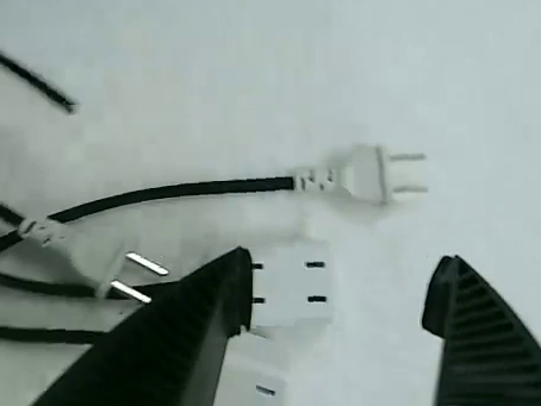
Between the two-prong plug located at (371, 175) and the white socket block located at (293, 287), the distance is 5.5 centimetres.
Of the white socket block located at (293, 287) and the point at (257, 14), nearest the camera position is the white socket block located at (293, 287).
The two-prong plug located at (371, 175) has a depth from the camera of 21.4 centimetres.
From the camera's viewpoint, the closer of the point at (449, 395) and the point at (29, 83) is the point at (449, 395).
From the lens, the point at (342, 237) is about 22.0 centimetres away.
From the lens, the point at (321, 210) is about 22.1 centimetres away.
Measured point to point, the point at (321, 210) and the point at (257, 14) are 8.9 centimetres apart.
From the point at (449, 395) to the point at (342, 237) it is 13.6 centimetres.
